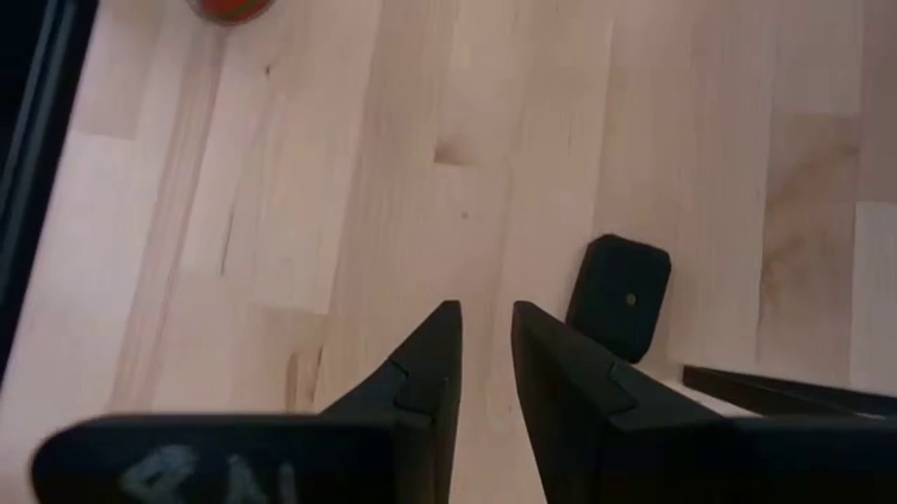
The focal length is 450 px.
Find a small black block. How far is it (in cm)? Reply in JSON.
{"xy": [624, 272], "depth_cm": 23.2}
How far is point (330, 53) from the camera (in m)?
0.278
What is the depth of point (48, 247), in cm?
27.5
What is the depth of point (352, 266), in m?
0.261
